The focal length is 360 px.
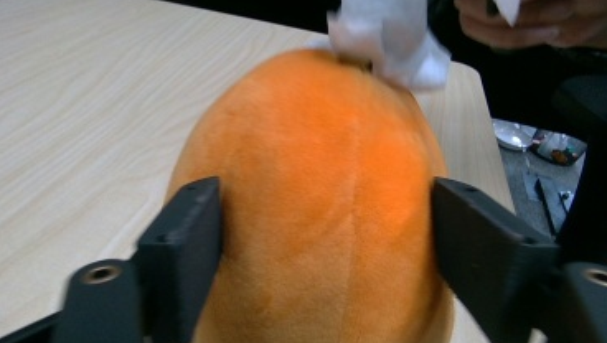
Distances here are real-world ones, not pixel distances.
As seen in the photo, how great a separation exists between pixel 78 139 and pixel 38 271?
0.364ft

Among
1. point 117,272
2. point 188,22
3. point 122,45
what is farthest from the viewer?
point 188,22

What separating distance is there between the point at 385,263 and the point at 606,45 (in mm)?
250

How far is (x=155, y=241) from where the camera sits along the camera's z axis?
6.4 cm

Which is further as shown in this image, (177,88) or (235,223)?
(177,88)

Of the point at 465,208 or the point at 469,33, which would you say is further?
the point at 469,33

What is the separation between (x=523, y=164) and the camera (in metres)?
1.479

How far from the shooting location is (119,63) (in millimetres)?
342

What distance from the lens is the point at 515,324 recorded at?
7.2 cm

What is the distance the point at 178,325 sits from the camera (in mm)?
66

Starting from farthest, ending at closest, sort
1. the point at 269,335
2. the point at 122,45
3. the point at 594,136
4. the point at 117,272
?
1. the point at 122,45
2. the point at 594,136
3. the point at 269,335
4. the point at 117,272

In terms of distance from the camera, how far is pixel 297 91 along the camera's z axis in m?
0.097

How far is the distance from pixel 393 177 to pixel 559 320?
0.142ft

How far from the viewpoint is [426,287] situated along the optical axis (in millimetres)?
90

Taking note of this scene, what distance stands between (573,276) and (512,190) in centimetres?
147.2

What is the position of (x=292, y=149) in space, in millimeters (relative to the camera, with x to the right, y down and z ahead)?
(-3, -6, 89)

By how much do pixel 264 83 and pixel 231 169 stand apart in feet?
0.085

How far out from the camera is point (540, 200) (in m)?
1.316

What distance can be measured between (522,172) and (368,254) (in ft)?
5.229

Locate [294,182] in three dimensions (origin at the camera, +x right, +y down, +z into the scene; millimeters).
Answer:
(-2, 3, 87)

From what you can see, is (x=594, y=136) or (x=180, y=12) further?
(x=180, y=12)

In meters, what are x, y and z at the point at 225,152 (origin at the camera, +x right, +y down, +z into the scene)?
(-0.021, -0.005, 0.096)

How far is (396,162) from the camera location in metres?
0.092
